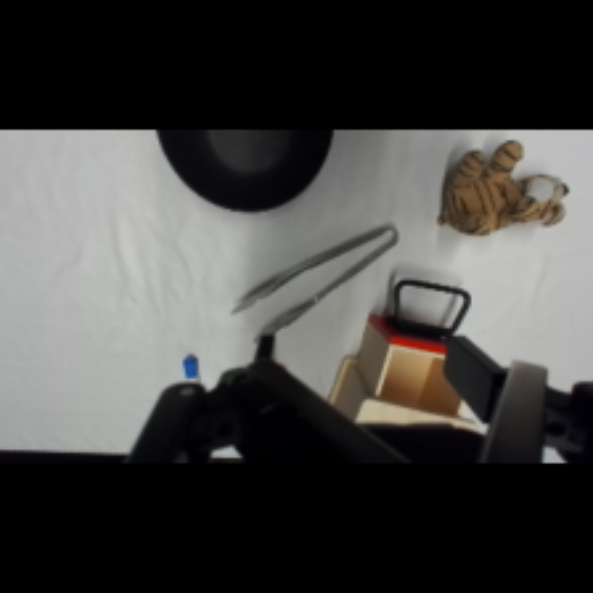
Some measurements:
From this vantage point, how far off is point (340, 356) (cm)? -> Close to 47.3 cm.
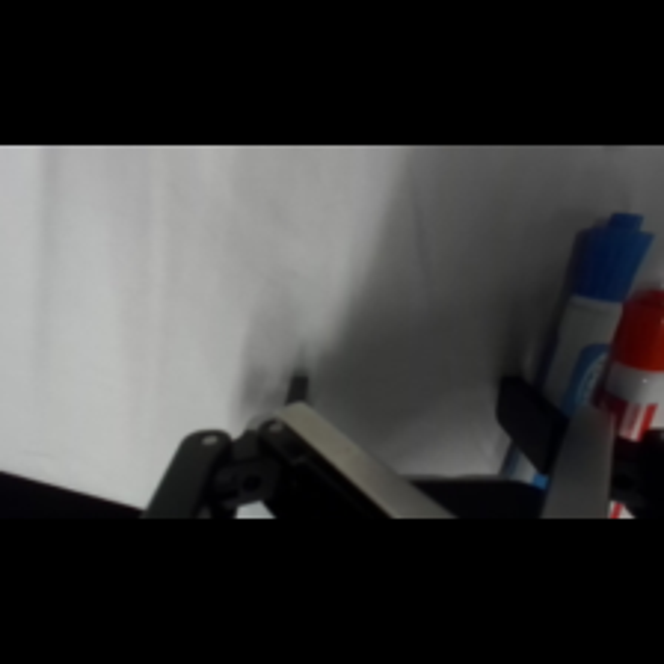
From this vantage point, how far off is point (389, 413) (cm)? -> Close to 15.8 cm.
